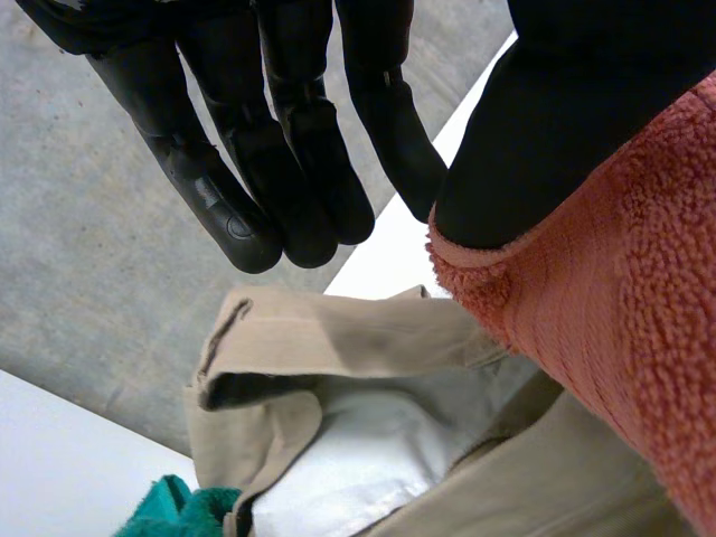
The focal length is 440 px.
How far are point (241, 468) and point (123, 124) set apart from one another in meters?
0.391

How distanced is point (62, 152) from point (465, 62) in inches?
18.92

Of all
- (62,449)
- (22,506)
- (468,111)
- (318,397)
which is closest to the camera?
(318,397)

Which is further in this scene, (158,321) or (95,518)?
(158,321)

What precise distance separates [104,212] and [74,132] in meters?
0.086

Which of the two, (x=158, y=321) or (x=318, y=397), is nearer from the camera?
(x=318, y=397)

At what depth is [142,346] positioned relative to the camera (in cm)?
52.4

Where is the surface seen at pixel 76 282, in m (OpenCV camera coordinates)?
(-0.318, 0.012, 0.491)

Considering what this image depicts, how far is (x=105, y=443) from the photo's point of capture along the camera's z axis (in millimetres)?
494

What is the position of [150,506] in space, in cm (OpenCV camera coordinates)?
(-13.4, 15.1, 28.0)

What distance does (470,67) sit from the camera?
0.556 m

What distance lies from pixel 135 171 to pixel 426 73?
363 millimetres

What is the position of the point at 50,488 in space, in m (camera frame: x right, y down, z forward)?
(-0.290, 0.203, 0.409)

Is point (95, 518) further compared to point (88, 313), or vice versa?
point (88, 313)

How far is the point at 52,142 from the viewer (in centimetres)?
45.7

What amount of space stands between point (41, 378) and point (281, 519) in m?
0.454

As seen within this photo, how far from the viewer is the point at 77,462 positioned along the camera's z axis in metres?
0.450

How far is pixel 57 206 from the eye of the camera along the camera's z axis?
47.0 cm

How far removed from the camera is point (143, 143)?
1.575 feet

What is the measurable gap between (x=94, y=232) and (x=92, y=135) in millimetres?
103

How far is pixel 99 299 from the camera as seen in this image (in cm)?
50.1

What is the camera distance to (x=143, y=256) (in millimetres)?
503

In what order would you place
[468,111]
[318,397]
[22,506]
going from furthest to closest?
[468,111]
[22,506]
[318,397]
